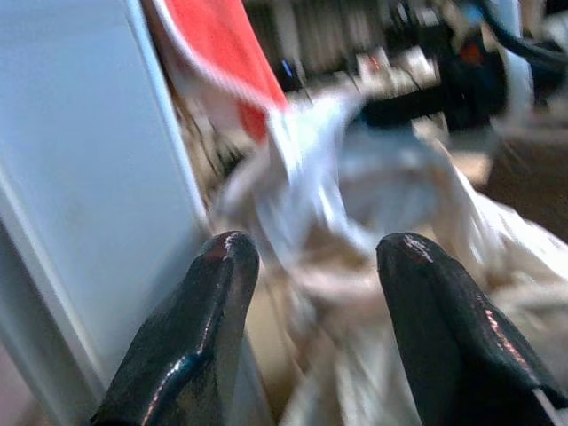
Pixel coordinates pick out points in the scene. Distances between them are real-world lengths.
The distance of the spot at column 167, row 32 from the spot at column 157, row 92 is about 5.5 cm.
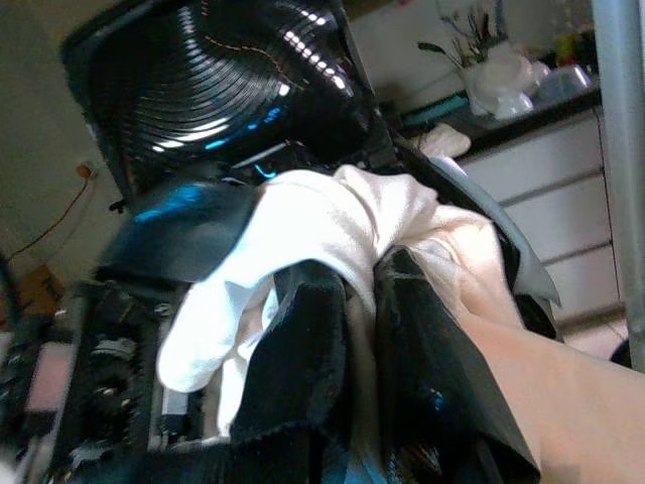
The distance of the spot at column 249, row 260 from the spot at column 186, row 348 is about 4.1 cm.
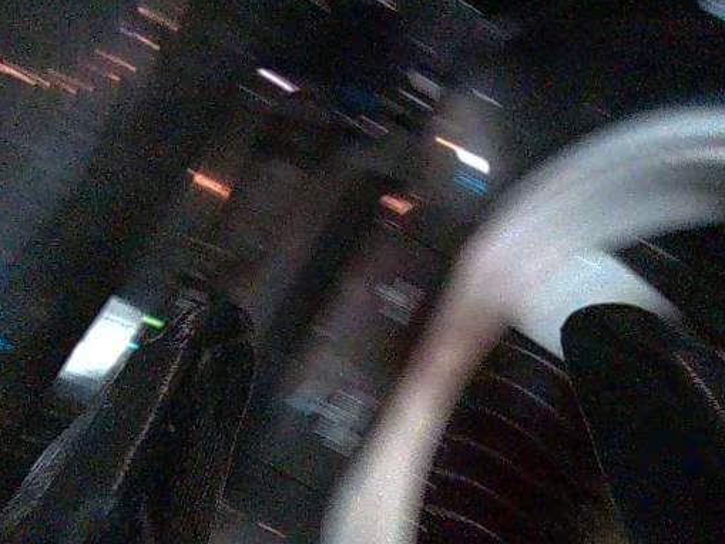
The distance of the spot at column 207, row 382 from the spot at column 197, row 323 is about 0.9 cm.
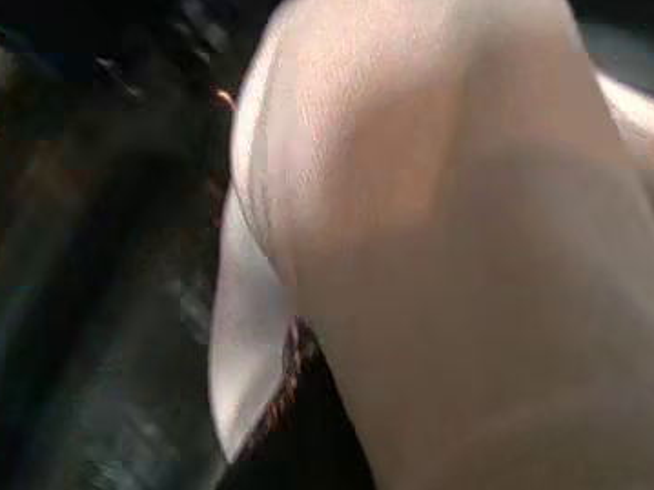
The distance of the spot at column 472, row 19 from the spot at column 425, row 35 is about 0.5 cm.
